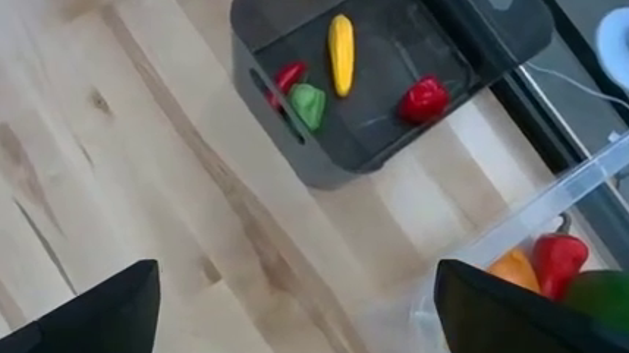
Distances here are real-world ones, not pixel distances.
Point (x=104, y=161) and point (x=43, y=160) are 41 millimeters apart.
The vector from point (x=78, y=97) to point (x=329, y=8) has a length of 206 millimeters.
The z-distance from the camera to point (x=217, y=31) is 373 millimeters.
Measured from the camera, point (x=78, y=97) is 331 millimeters away.
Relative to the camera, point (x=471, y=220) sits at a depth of 385 millimeters.
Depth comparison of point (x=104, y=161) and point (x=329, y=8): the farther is point (x=329, y=8).
